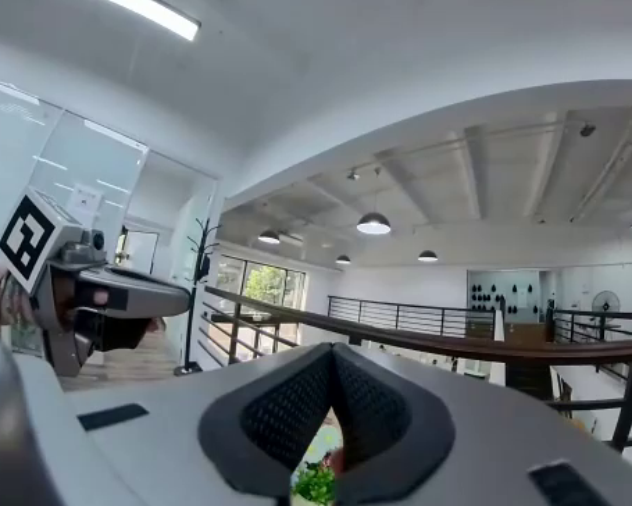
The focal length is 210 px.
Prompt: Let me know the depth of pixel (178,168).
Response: Maybe 2.38 m.

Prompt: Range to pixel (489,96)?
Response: Roughly 0.70 m from the viewpoint.

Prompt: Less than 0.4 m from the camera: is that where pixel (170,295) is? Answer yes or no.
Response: Yes

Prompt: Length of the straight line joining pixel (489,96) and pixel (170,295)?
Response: My estimate is 1.41 m.

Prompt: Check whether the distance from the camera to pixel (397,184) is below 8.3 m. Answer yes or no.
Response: Yes

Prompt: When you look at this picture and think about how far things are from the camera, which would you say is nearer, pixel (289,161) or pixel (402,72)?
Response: Pixel (402,72) is closer.

